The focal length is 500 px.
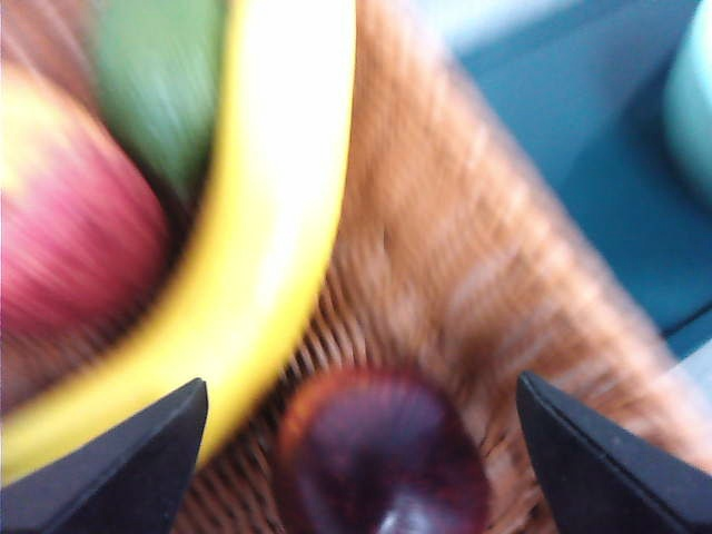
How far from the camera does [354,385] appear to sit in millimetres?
140

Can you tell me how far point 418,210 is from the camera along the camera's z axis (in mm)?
182

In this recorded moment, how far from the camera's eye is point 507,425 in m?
0.179

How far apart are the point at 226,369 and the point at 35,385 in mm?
78

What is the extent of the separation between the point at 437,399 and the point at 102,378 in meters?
0.096

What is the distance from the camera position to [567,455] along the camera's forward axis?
96 millimetres

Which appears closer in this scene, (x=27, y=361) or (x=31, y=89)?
(x=31, y=89)

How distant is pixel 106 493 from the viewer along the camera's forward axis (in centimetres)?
8.3

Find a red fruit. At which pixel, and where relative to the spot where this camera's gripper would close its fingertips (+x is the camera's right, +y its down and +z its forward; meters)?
(72, 235), offset (-0.083, -0.039, 0.020)

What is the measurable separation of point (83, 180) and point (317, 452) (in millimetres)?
100

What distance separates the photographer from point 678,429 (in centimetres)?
13.2

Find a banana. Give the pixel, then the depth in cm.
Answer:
(263, 223), 15.2 cm

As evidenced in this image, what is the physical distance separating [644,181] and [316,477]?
0.190 m

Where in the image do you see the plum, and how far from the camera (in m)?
(384,456), 0.125 m

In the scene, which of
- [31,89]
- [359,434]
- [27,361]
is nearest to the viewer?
[359,434]

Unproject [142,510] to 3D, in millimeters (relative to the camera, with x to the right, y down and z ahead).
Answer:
(-41, 45, 94)

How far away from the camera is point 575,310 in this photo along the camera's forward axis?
0.467 feet

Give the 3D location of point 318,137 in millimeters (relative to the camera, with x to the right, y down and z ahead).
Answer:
(-14, -40, 154)

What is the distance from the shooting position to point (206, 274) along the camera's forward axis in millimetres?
161
